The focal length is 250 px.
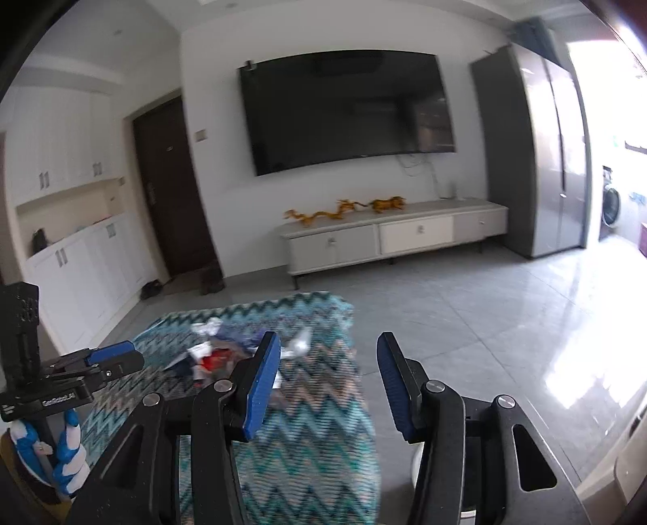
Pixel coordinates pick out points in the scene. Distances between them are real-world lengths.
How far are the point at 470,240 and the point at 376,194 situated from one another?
835 mm

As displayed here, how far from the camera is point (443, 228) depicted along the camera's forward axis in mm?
1684

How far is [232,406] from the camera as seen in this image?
0.227ft

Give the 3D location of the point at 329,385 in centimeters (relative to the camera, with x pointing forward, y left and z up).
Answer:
(38.6, -0.2, -18.3)

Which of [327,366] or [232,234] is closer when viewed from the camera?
[327,366]

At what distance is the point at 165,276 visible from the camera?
2502 millimetres

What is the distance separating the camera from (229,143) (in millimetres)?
1570

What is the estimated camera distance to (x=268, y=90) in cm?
137.0

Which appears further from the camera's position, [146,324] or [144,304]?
[144,304]

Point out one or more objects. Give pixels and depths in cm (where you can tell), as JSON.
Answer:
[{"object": "white low cabinet", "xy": [388, 238], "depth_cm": 168.1}, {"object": "tall grey cupboard", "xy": [534, 154]}, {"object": "dark door", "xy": [170, 194], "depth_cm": 220.8}, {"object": "wall-mounted TV", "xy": [348, 109], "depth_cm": 149.4}]

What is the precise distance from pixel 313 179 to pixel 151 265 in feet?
6.799

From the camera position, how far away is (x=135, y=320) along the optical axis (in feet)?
5.708

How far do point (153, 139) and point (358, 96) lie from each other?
2.197 meters

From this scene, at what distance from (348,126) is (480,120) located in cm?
125.1

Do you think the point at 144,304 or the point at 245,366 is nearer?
the point at 245,366

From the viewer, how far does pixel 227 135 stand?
5.058 feet

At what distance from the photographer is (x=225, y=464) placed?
45 mm

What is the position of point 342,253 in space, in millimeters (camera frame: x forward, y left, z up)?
(1691, -95, 145)
